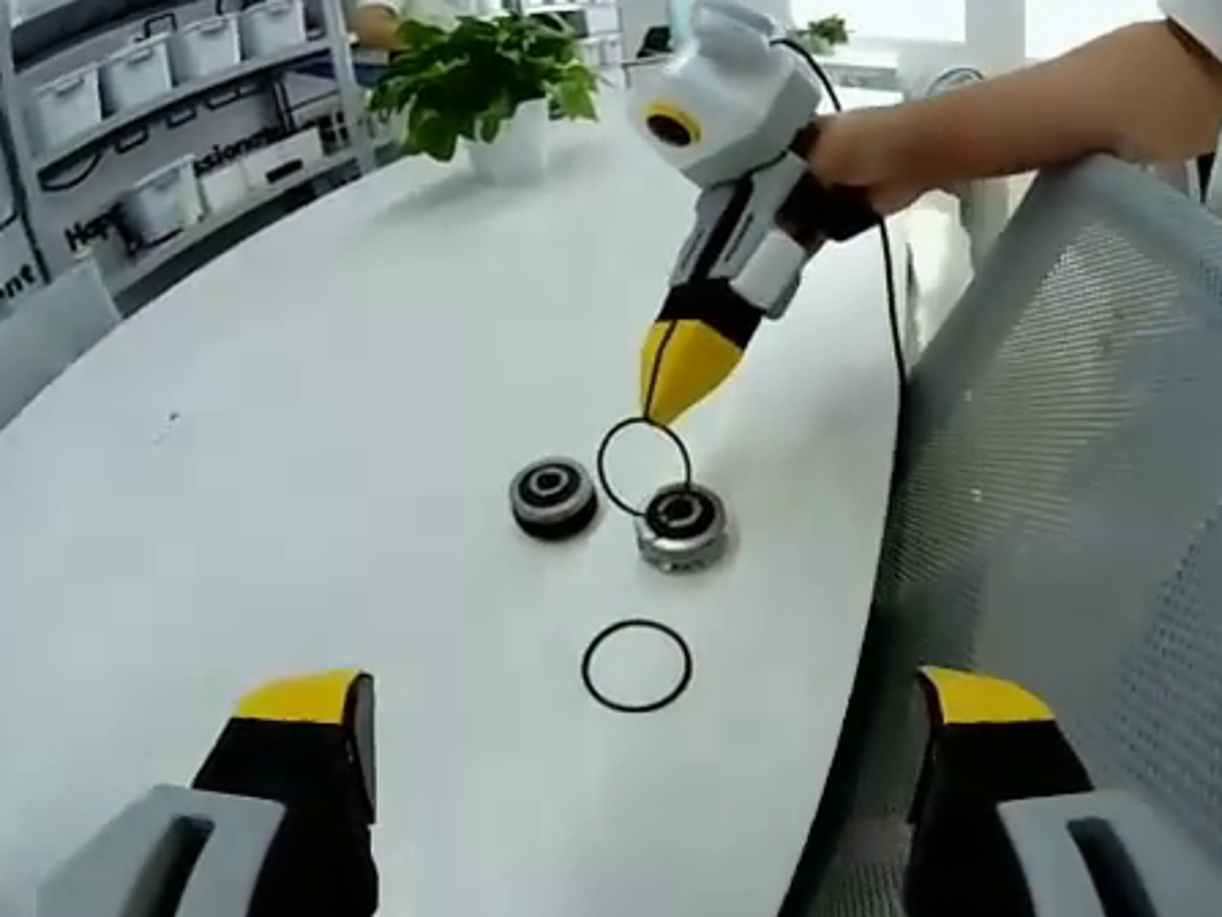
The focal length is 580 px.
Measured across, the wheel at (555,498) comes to 0.043m.
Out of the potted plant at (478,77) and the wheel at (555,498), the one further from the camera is the potted plant.
